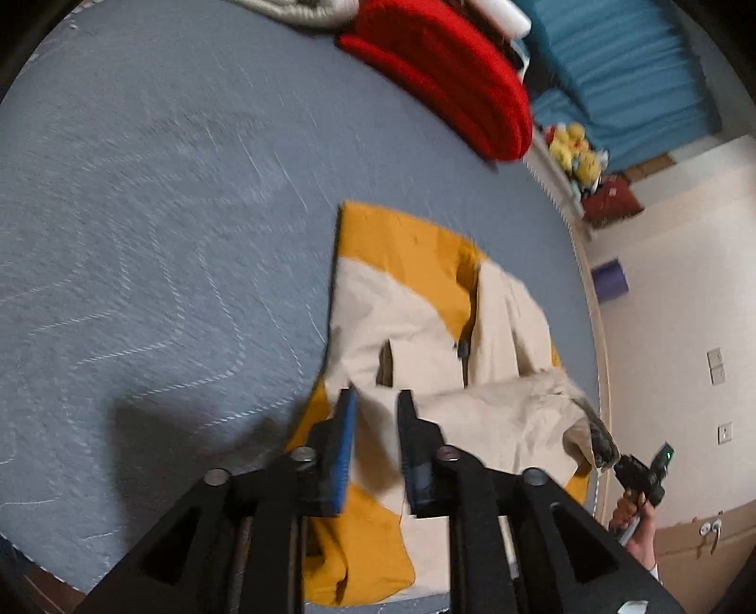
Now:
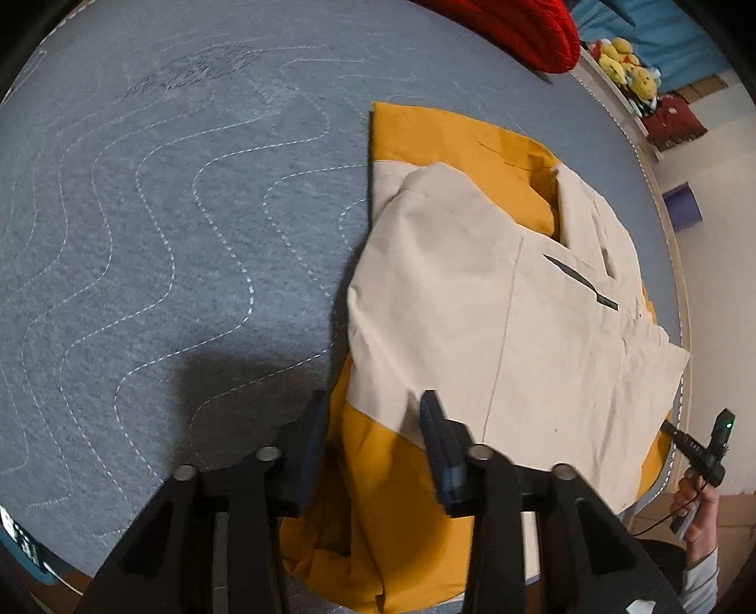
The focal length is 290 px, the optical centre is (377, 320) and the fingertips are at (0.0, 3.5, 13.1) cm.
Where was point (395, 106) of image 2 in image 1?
[359, 208]
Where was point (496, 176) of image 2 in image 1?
[429, 273]
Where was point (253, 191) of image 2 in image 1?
[247, 266]
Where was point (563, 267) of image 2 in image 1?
[473, 350]
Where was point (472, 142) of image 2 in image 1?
[414, 243]
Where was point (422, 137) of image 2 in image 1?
[377, 239]
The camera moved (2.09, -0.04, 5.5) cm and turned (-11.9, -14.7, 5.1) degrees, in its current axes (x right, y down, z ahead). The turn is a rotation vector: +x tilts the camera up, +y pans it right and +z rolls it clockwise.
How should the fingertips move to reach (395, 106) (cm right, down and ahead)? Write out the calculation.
In image 1: (359, 208)
Lens distortion: too large to triangulate
Estimated depth ≈ 17.7 cm
Right of the camera ≈ 1.4 cm
Down from the camera ≈ -16.4 cm
Offset = (right, down, depth) − fingertips = (1.4, -16.4, 17.7) − (0.0, 3.5, 13.1) = (1.4, -19.9, 4.6) cm
Is that point where the fingertips would close? no
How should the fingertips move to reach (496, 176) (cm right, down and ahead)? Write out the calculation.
In image 1: (429, 273)
Lens distortion: too large to triangulate
Estimated depth ≈ 19.9 cm
Right of the camera ≈ 9.6 cm
Down from the camera ≈ -11.6 cm
Offset = (right, down, depth) − fingertips = (9.6, -11.6, 19.9) − (0.0, 3.5, 13.1) = (9.6, -15.1, 6.8) cm
Is that point where the fingertips would close? no
